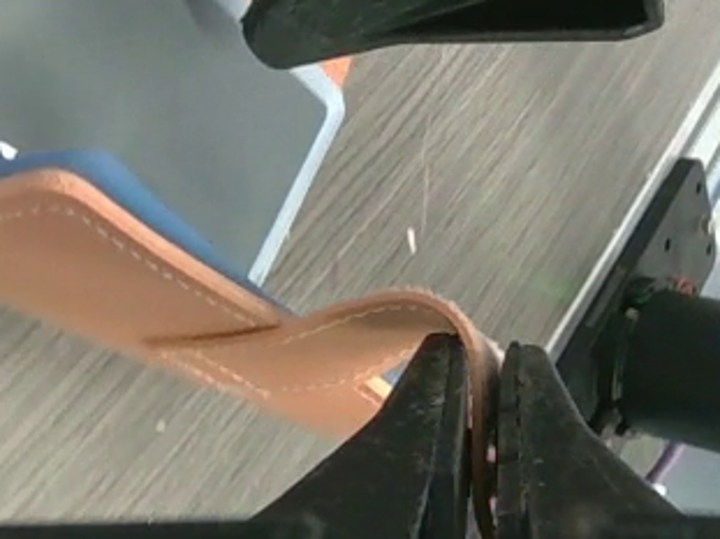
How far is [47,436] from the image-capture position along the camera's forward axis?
0.214 m

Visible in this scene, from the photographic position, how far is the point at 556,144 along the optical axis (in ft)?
1.186

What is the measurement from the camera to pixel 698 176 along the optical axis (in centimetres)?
45.2

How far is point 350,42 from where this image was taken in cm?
19.5

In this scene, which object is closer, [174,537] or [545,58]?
[174,537]

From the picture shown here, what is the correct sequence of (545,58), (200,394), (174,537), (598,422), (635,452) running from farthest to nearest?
(635,452), (598,422), (545,58), (200,394), (174,537)

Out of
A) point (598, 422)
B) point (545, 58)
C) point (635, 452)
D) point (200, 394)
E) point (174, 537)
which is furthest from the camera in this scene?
point (635, 452)

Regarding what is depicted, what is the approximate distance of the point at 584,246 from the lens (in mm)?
392

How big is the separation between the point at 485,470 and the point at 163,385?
144 millimetres

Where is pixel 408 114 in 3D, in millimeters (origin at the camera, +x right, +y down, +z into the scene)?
(15, -45, 289)

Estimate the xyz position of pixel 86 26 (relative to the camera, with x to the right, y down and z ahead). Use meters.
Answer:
(-0.052, -0.048, 0.202)

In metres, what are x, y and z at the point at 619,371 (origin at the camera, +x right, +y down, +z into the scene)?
(0.105, 0.041, 0.395)

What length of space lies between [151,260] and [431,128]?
17.0 cm

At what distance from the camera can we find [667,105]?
435mm

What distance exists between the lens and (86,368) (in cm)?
21.9

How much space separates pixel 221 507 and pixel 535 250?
0.519ft

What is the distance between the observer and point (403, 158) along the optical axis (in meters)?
0.291

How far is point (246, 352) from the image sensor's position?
0.160m

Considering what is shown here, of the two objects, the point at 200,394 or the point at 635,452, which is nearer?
the point at 200,394

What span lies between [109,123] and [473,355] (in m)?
0.110

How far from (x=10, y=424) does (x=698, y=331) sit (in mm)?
267
